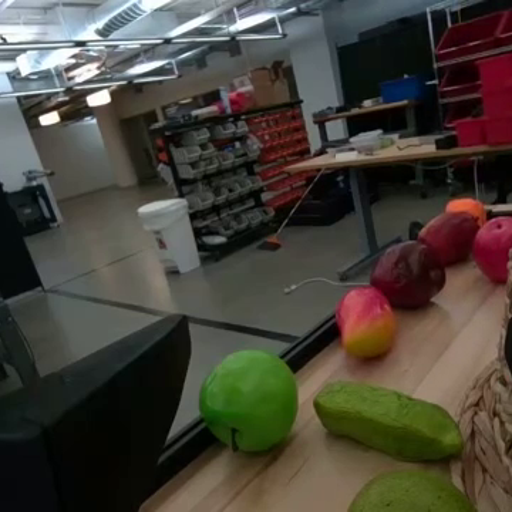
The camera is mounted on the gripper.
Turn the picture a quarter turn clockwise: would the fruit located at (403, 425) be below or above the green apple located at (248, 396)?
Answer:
below
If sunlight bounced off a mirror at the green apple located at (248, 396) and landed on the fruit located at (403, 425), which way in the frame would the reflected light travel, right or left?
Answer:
right
